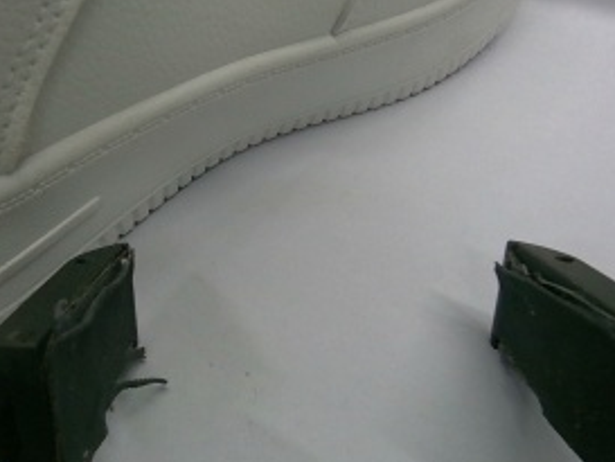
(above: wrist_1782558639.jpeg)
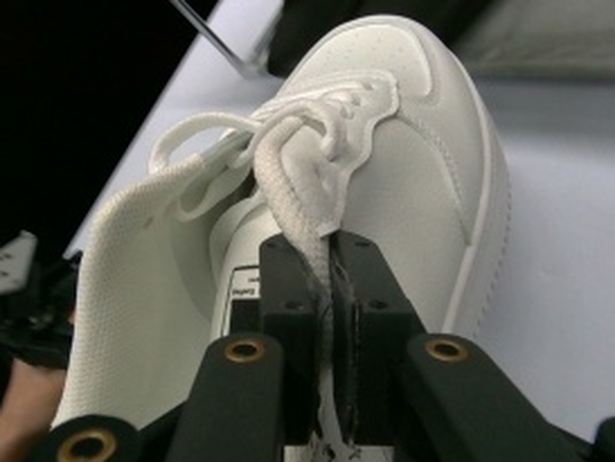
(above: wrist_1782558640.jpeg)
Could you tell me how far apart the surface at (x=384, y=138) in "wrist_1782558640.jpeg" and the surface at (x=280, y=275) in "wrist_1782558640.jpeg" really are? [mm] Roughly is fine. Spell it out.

Ninety-one millimetres

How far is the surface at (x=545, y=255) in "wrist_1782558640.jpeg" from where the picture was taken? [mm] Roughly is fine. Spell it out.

Two hundred forty-eight millimetres

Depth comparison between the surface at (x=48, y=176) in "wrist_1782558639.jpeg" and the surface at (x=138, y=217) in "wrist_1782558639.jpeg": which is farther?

The surface at (x=138, y=217) in "wrist_1782558639.jpeg"

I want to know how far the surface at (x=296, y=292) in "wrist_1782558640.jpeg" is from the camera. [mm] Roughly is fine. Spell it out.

Ninety-two millimetres

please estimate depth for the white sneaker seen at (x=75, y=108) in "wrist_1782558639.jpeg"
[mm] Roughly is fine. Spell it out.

Eighty-eight millimetres

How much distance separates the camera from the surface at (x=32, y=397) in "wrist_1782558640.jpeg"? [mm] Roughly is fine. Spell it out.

Three hundred eighty-six millimetres

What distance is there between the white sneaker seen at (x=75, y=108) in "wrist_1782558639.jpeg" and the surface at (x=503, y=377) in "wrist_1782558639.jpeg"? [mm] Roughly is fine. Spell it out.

Ninety-eight millimetres

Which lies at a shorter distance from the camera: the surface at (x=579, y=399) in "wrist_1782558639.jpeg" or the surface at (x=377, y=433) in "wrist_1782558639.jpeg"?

The surface at (x=579, y=399) in "wrist_1782558639.jpeg"

